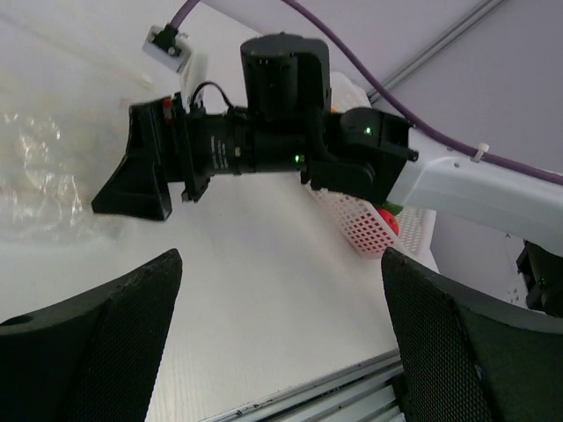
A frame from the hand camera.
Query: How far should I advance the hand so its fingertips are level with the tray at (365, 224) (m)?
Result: Close to 0.265m.
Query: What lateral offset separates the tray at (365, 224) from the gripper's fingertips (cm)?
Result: Something like 13.6cm right.
